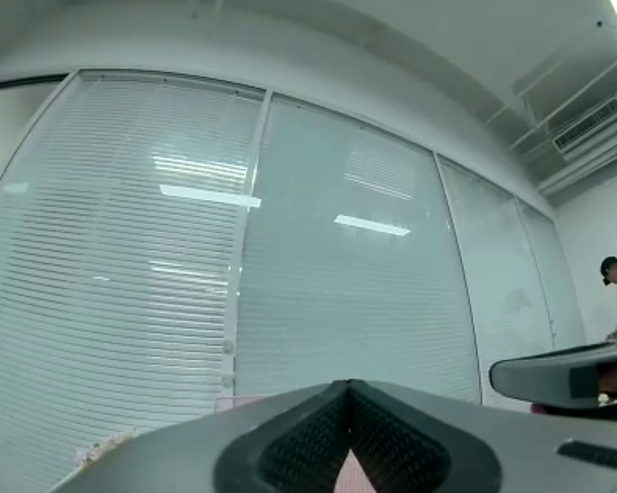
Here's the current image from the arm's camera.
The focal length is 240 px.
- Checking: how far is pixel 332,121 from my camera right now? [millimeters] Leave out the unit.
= 1190
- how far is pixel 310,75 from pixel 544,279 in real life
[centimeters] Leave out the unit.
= 232.6
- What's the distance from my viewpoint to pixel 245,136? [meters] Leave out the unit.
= 0.974
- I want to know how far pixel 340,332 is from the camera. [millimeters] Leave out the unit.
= 777
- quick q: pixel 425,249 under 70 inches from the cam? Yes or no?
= Yes
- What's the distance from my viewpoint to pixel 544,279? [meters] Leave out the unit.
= 1.374
